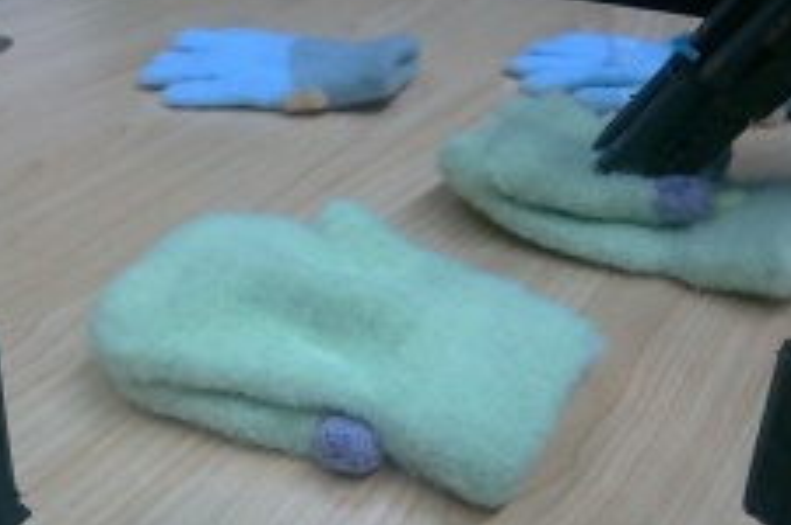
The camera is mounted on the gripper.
Need to know how long the green mitten near (x=309, y=337) is before moving on.
(a) 27.2 centimeters (b) 17.0 centimeters (c) 10.6 centimeters
c
Give me the range from the camera to the green mitten near (x=309, y=337).
(a) 17.6 centimeters (b) 32.4 centimeters (c) 5.2 centimeters (d) 9.6 centimeters
a
